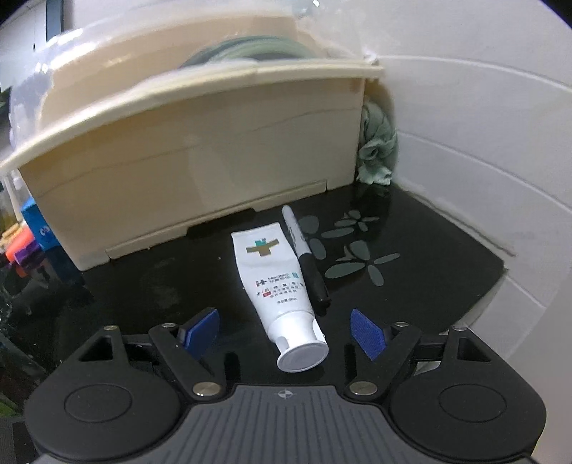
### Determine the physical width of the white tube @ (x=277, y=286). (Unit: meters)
Approximately 0.036 m.

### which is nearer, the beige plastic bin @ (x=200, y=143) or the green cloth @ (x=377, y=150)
The beige plastic bin.

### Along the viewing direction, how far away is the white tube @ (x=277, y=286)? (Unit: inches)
Approximately 6.9 in.

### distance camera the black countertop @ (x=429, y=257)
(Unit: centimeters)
Approximately 22.2 cm.

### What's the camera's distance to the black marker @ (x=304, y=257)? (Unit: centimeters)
Approximately 22.3 cm.

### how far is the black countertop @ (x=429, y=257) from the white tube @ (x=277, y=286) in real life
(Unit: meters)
Approximately 0.146 m.

